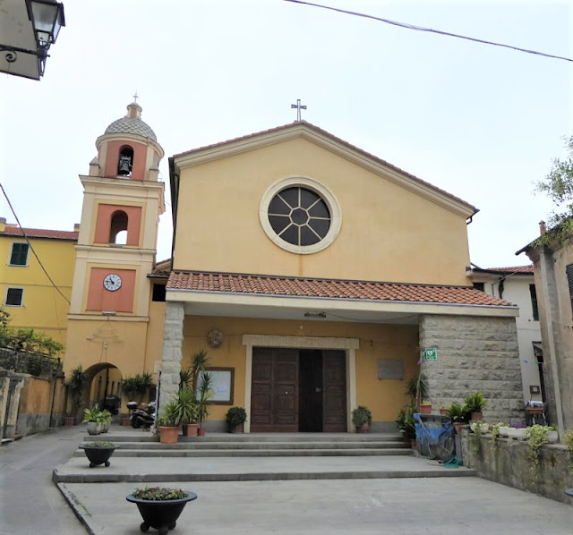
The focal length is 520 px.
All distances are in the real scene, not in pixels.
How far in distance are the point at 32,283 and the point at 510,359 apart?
25340mm

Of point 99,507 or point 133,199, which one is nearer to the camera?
point 99,507

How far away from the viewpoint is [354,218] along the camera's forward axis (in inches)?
592

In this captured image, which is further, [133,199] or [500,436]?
[133,199]

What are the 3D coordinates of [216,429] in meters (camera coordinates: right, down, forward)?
(-1.81, 4.18, 13.29)

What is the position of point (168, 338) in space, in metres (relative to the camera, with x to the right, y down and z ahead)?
(-2.64, 1.60, 11.57)

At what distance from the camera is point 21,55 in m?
4.82

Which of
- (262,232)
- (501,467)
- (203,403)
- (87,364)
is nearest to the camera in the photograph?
(501,467)

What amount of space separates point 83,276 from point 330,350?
14.0 metres

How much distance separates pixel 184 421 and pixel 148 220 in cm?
1527

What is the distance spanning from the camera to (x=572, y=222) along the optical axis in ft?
28.0

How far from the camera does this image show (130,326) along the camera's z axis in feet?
77.4

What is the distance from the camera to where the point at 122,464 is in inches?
370

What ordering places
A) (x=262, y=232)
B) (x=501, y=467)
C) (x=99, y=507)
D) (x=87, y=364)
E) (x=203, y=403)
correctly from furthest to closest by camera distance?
(x=87, y=364) > (x=262, y=232) > (x=203, y=403) > (x=501, y=467) > (x=99, y=507)

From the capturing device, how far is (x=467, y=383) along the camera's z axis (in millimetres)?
12430

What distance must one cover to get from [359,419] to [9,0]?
12192mm

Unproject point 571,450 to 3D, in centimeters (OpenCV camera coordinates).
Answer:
(393, 253, 712)

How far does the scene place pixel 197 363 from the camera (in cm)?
1293

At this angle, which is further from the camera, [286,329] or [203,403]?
[286,329]

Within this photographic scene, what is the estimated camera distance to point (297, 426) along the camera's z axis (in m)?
14.1

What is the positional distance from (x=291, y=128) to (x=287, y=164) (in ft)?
3.57

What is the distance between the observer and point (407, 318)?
13938 millimetres

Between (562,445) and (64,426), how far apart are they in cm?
1809
